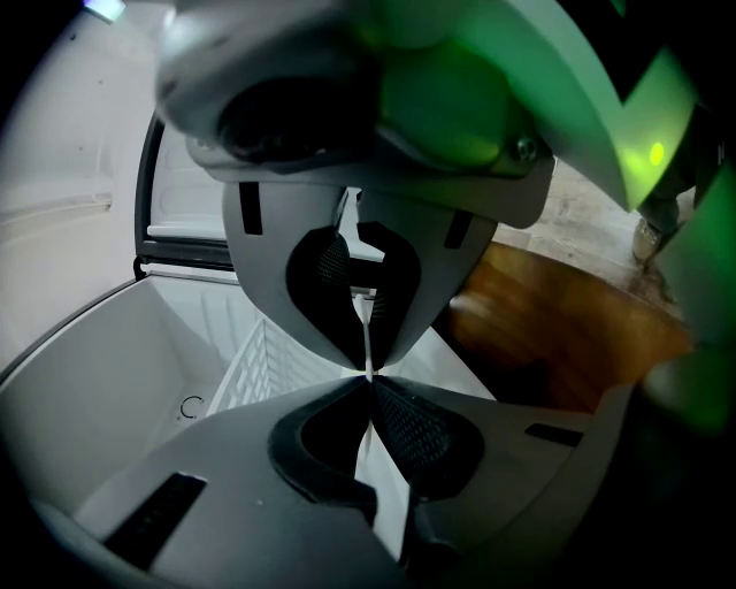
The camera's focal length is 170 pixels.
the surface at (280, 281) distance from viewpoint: 8.2 centimeters
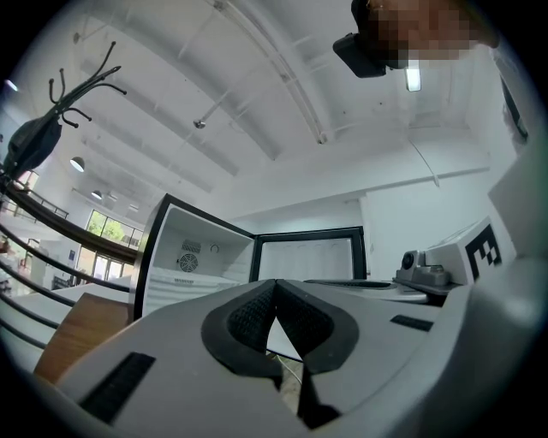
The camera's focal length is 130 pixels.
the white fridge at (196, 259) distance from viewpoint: 55.9 centimeters
